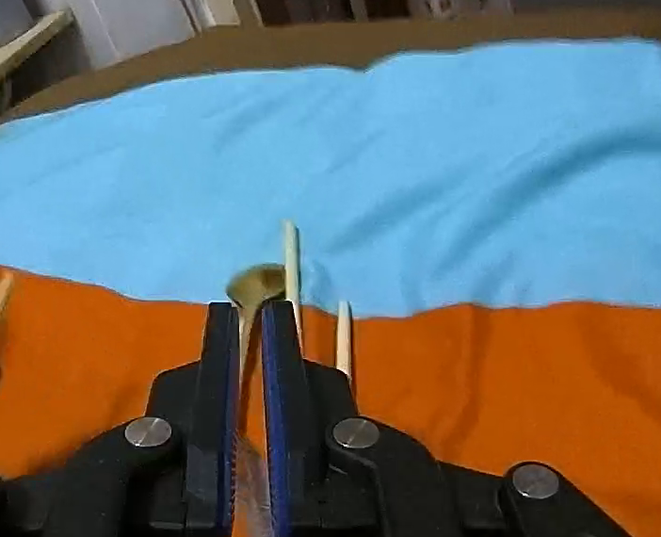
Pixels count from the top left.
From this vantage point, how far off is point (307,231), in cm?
Approx. 24.4 centimeters

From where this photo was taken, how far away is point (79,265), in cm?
Approx. 26.7 centimeters

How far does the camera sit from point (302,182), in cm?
Approx. 26.2 centimeters

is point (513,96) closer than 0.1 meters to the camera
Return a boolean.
False

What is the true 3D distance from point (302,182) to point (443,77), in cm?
Approx. 8.6 centimeters

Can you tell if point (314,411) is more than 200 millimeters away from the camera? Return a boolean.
False

